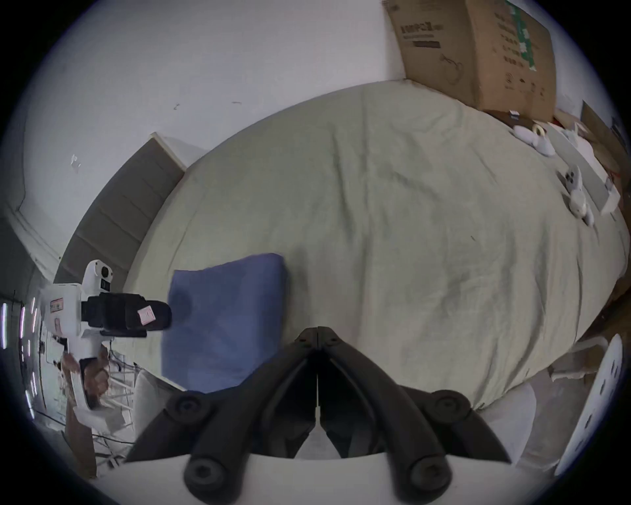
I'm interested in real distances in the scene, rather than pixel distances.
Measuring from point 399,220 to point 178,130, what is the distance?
4.416 feet

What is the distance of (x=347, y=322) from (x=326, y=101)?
837 millimetres

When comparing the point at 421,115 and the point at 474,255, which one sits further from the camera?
the point at 421,115

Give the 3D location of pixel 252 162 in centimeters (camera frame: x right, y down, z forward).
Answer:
(-18.5, -26.4, 48.8)

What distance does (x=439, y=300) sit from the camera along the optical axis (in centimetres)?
15.7

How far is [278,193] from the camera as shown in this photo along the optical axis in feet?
1.130

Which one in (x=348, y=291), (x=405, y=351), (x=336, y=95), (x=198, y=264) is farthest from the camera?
(x=336, y=95)

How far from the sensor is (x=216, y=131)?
873 mm

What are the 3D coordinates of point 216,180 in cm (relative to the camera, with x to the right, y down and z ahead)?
(-32.7, -23.8, 53.6)

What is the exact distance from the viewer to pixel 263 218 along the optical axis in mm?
322

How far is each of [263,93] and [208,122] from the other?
373 mm

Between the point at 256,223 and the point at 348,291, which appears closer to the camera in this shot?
the point at 348,291

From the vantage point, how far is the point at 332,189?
29.4 centimetres

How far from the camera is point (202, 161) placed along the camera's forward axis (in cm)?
85.8

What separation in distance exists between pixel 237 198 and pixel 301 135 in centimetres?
26.6

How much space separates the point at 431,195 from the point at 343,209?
12.8 cm

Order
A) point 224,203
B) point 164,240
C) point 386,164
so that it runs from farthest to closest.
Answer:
point 164,240
point 224,203
point 386,164

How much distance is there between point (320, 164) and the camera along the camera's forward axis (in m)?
0.345

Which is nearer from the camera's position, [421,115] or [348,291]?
[348,291]

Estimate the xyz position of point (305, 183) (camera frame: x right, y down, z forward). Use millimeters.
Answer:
(-18, -127, 329)

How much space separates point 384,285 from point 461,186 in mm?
195

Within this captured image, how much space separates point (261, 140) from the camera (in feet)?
1.919

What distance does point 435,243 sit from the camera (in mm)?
187
